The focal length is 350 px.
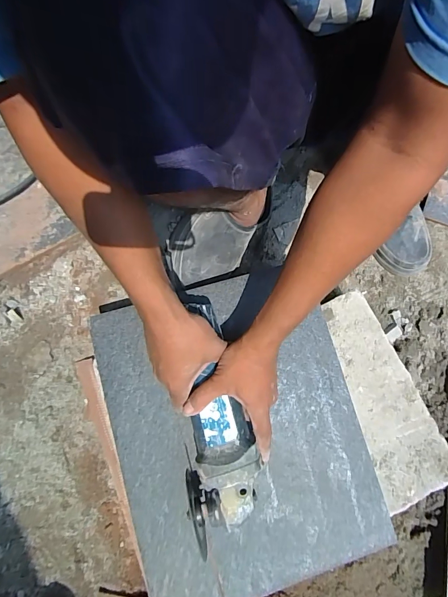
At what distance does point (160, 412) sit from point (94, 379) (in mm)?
133

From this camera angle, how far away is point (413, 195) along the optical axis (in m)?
0.264

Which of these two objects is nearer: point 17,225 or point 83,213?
point 83,213

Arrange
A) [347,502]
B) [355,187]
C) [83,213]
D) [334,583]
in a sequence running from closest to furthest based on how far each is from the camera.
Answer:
[355,187] → [83,213] → [347,502] → [334,583]

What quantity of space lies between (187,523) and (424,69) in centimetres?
51.9

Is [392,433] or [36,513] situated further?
[36,513]

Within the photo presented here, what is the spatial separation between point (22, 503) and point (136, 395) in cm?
23.3

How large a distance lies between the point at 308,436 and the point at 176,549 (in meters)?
0.214

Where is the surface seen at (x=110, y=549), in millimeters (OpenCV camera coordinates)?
(-159, 362, 532)

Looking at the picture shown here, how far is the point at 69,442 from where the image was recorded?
0.550 metres

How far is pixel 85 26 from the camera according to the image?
0.248 m

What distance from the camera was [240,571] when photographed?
43.7 centimetres

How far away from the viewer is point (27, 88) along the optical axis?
0.935 feet

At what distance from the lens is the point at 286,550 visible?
43.9 cm

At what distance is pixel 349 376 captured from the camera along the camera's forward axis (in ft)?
1.586

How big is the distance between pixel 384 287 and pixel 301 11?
46.8cm

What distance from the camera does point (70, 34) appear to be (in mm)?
253

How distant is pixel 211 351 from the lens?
39.7 centimetres

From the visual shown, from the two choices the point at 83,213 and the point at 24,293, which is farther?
the point at 24,293

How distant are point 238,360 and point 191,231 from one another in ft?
0.837

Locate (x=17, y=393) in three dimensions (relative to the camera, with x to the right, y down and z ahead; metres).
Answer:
(-0.286, 0.135, 0.541)

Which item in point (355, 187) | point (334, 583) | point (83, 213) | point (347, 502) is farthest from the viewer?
point (334, 583)

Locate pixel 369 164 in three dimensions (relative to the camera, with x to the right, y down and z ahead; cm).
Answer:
(11.9, -10.9, 27.5)
